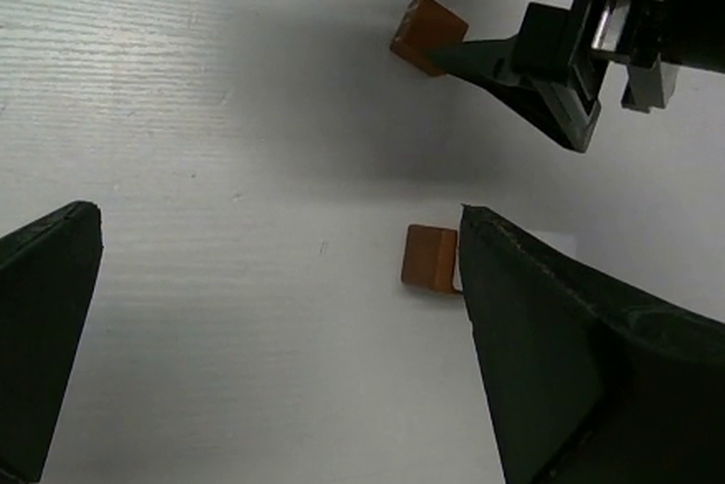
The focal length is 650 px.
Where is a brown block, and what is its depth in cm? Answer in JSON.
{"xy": [428, 28], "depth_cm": 32.0}
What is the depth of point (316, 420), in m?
0.304
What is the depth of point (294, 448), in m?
0.300
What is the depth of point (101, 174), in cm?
27.7
